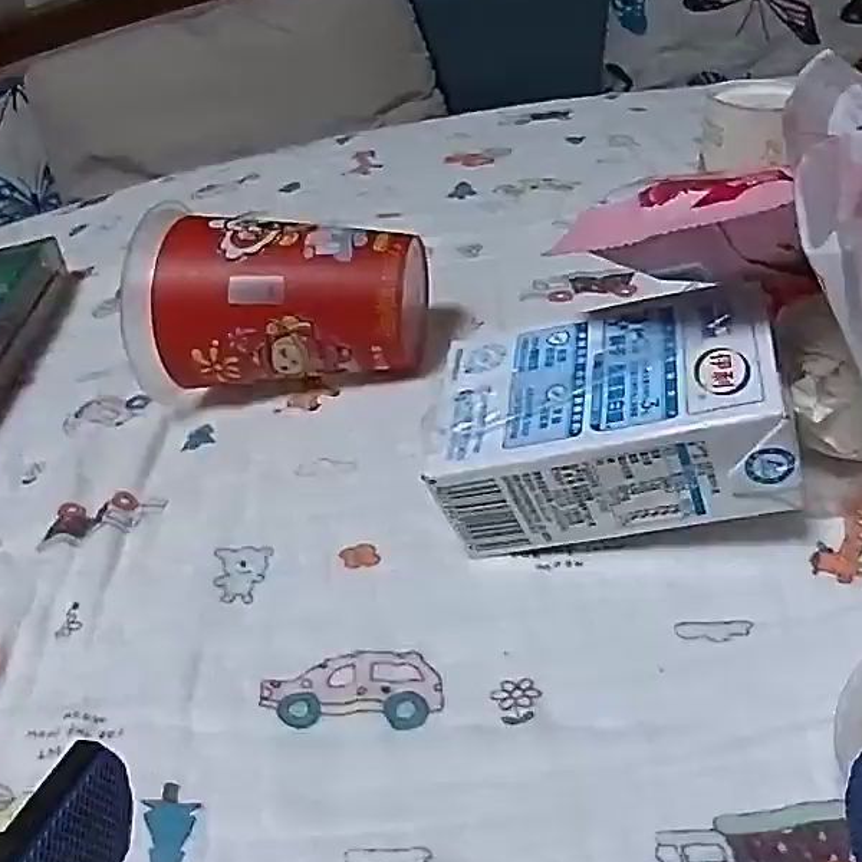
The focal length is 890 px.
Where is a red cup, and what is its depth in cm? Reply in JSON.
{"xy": [223, 296], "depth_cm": 33.7}
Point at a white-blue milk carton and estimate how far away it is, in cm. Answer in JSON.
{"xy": [629, 420], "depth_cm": 24.2}
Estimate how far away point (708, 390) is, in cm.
23.7
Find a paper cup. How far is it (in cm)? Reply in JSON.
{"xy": [750, 108], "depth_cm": 35.2}
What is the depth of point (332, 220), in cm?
52.1
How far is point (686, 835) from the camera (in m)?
0.201
